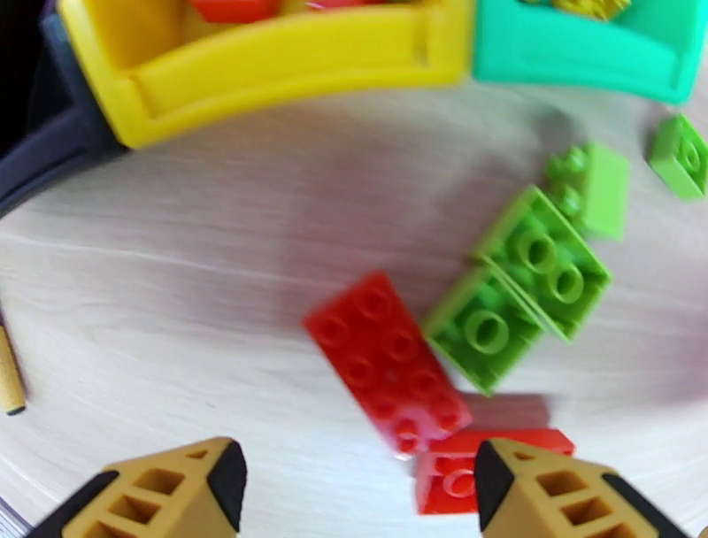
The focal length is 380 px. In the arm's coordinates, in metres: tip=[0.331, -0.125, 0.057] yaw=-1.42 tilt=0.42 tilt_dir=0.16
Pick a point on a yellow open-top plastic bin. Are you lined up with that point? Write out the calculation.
Yellow open-top plastic bin: at (165, 72)
Going straight down, the gripper lands at: (364, 415)
Offset right in the image: about -0.062 m
Offset up in the image: about 0.111 m
Image right, in the arm's axes = (cos(yaw), sin(yaw)) = (cos(-1.42), sin(-1.42)) = (0.150, -0.989)
Image up, in the arm's axes = (-sin(yaw), cos(yaw)) = (0.989, 0.150)
Move = offset right * image right + offset up * image up = -0.062 * (0.150, -0.989) + 0.111 * (0.989, 0.150) = (0.100, 0.078) m
Goal = tip + move = (0.331, -0.125) + (0.100, 0.078) = (0.431, -0.047) m
Length of the move = sqrt(0.100^2 + 0.078^2) = 0.127 m
Lined up (within 0.02 m)? 0.127 >= 0.02, so no
